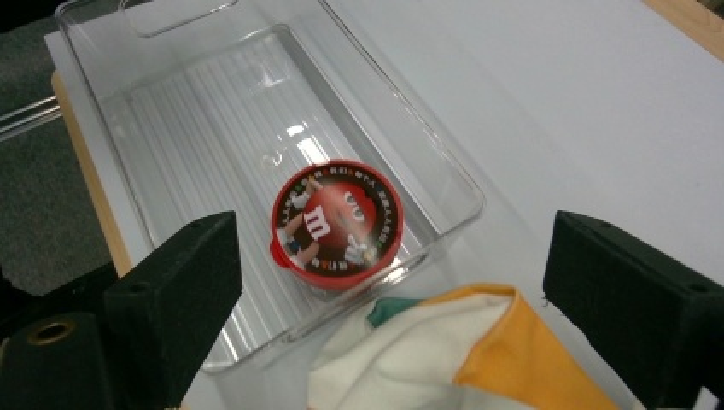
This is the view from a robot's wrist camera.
**Distance from the spot at pixel (566, 72) to the lid at pixel (337, 224)?
a: 27 cm
b: 10 cm
c: 19 cm
d: 14 cm**
a: 27 cm

**Camera-to-spot at pixel (89, 260) range?
a: 184 cm
b: 88 cm**
b: 88 cm

**Please determine whether the tray at pixel (197, 128) is closer to the camera than the lid at pixel (337, 224).
a: No
b: Yes**
a: No

**Give me the depth of the spot at pixel (514, 188).
a: 27 cm
b: 83 cm
c: 48 cm**
a: 27 cm

**the depth at the spot at pixel (444, 193)?
a: 12 cm
b: 6 cm
c: 27 cm
d: 60 cm**
c: 27 cm

**Say the depth of the spot at pixel (325, 222).
a: 17 cm
b: 29 cm
c: 47 cm
d: 77 cm**
a: 17 cm

**Any idea how far the tray at pixel (197, 128) is from the spot at pixel (89, 260)?
a: 81 cm
b: 160 cm**
a: 81 cm

**Which of the spot at pixel (566, 72) or the spot at pixel (299, 250) is the shorter distance from the camera?
a: the spot at pixel (299, 250)
b: the spot at pixel (566, 72)**
a: the spot at pixel (299, 250)

